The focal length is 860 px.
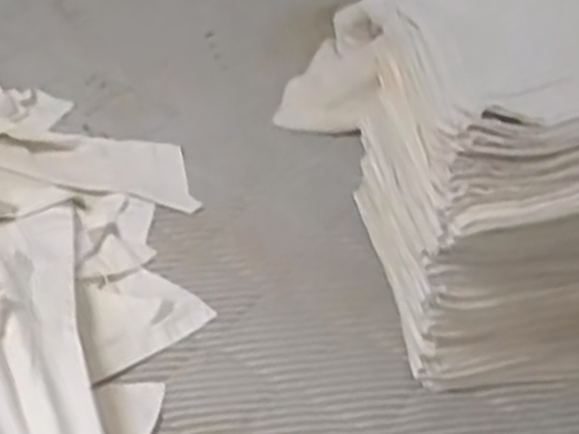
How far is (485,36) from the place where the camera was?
0.740m

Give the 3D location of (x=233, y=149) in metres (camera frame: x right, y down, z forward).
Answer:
(-0.068, -0.081, 1.120)

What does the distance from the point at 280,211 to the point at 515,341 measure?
33.2 centimetres

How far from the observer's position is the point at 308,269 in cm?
95.0

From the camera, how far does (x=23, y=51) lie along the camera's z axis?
1319 mm

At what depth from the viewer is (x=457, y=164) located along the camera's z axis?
67.3cm

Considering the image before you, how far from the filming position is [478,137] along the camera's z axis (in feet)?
2.193

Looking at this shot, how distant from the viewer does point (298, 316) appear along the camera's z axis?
2.961 ft

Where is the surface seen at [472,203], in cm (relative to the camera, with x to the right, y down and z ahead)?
(14.6, -0.9, 67.5)

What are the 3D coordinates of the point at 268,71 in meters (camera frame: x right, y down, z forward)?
(-0.026, -0.200, 1.256)

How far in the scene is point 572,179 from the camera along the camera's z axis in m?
0.681

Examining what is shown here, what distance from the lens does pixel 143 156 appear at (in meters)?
1.090

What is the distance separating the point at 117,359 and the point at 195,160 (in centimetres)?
34.1

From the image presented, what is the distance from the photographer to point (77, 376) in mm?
724

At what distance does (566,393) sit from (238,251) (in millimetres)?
389

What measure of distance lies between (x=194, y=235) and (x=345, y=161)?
20.7 centimetres
